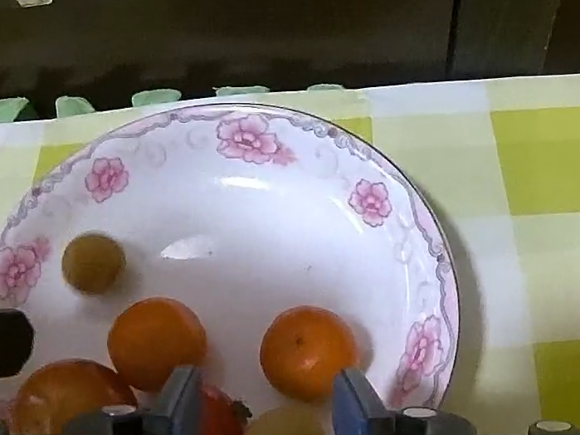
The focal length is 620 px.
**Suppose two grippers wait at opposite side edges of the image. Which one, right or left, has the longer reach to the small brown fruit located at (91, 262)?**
right

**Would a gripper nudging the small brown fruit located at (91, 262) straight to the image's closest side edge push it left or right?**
left

